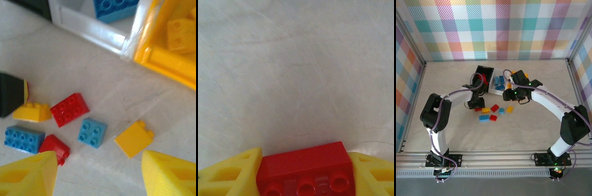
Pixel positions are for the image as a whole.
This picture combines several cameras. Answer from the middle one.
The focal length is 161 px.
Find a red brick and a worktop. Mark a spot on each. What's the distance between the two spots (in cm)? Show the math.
Red brick: pixel (304, 169), depth: about 7.5 cm
Worktop: pixel (308, 73), depth: about 8.7 cm
Offset across the image: about 4.7 cm
Depth offset = 8.7 - 7.5 = 1.2 cm
Distance = sqrt(offset across the image^2 + depth offset^2) = sqrt(4.7^2 + 1.2^2) = 4.9 cm
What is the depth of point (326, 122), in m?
0.10
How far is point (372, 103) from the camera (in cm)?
9.3
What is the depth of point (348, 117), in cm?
9.5
